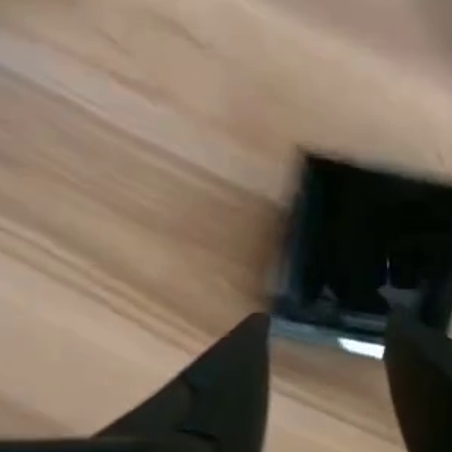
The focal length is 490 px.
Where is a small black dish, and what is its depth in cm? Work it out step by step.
Pixel: (380, 224)
Opposite edges: (357, 341), (391, 174)
Size in pixels = sqrt((391 - 357)^2 + (341 - 174)^2) = 170 px
Actual size ≈ 6.1 cm
Depth = focal length * actual size / size in pixels = 490 * 6.1 / 170 = 17.6 cm
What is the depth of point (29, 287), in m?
0.177
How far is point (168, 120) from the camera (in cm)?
16.7
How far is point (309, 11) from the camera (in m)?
0.162
